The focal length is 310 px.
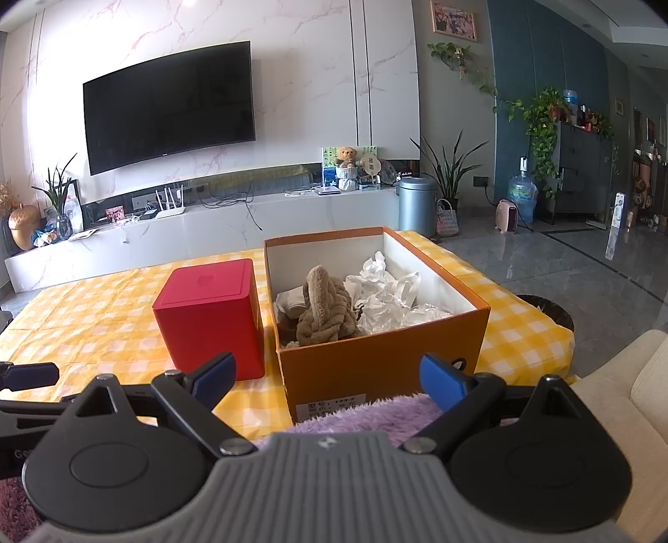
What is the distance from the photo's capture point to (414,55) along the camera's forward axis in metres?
1.802

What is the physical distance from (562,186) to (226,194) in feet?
9.187

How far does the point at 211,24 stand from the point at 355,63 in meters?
1.040

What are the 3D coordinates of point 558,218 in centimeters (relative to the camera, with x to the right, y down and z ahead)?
(219.4, -61.4, 238.9)

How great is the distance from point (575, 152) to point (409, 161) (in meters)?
1.684

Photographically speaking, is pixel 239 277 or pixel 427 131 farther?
pixel 427 131

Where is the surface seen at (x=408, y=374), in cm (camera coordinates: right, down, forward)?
(7.7, 9.2, 29.5)

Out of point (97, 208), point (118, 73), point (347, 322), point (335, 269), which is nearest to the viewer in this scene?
point (347, 322)

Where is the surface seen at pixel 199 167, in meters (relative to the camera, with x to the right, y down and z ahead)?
(-0.881, -0.769, 1.880)

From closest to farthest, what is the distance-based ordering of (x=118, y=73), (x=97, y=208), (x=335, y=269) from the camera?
(x=335, y=269)
(x=118, y=73)
(x=97, y=208)

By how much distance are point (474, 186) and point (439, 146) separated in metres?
0.488

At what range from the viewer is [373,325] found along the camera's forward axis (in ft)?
1.134

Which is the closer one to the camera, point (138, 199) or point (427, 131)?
point (138, 199)

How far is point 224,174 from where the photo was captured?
194.5 cm

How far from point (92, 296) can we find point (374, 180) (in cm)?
185.1

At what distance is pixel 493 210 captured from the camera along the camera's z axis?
7.984ft

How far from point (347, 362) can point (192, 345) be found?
19.1 cm

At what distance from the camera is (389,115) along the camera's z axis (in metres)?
1.986

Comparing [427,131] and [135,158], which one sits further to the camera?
[427,131]

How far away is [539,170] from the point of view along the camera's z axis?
2222mm

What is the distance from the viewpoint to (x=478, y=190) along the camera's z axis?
7.808ft

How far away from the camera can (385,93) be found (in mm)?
1909

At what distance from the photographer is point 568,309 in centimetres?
116.6
